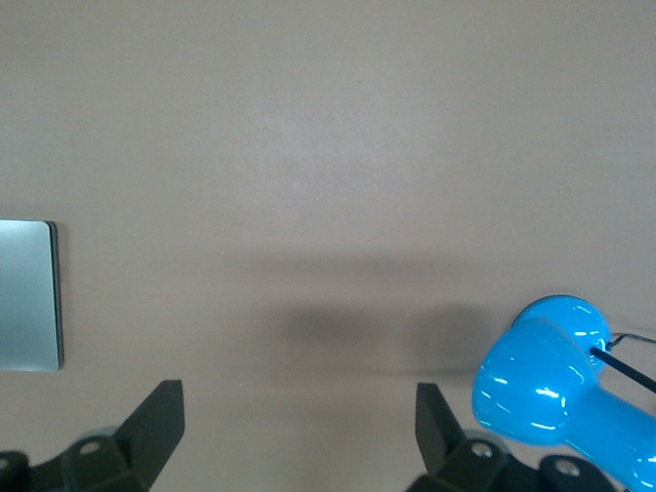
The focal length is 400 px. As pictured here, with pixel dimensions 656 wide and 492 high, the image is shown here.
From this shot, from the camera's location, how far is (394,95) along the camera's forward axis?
20.10 inches

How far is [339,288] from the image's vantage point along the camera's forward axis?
0.544m

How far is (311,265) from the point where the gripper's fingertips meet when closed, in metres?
0.378

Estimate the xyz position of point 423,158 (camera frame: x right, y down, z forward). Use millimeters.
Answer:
(122, -117, 521)

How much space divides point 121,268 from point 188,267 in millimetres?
92

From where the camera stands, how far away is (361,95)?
511 millimetres

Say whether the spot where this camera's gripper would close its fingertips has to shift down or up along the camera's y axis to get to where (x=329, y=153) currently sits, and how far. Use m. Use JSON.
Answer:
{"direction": "up", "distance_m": 0.183}

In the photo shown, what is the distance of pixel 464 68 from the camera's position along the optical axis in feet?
1.660

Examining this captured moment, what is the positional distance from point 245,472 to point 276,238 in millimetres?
351

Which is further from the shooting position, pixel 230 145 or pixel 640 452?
pixel 230 145

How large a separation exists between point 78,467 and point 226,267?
0.452 meters

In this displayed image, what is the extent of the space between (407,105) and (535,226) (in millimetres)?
236

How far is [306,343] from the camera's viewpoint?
554mm

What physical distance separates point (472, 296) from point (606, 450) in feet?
0.915

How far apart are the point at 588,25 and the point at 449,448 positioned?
592 millimetres

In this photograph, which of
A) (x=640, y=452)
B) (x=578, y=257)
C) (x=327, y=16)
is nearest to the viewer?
(x=640, y=452)

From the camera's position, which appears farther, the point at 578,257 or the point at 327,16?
the point at 578,257

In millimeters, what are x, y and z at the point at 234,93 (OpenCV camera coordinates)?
(-125, -199, 511)

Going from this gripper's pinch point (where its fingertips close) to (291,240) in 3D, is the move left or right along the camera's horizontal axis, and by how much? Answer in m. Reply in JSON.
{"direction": "left", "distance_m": 0.042}

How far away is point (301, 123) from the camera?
1.690ft

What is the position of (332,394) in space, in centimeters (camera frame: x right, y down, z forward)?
(0.3, 20.9, 56.4)

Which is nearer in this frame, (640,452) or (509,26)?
(640,452)

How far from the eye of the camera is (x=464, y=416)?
568 mm

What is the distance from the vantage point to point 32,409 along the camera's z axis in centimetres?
56.8

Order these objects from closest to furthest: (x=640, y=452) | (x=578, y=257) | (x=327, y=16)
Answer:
(x=640, y=452) < (x=327, y=16) < (x=578, y=257)

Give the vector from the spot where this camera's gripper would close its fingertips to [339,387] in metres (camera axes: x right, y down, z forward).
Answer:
(0.024, 0.140, 0.399)

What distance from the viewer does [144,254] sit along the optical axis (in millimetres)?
538
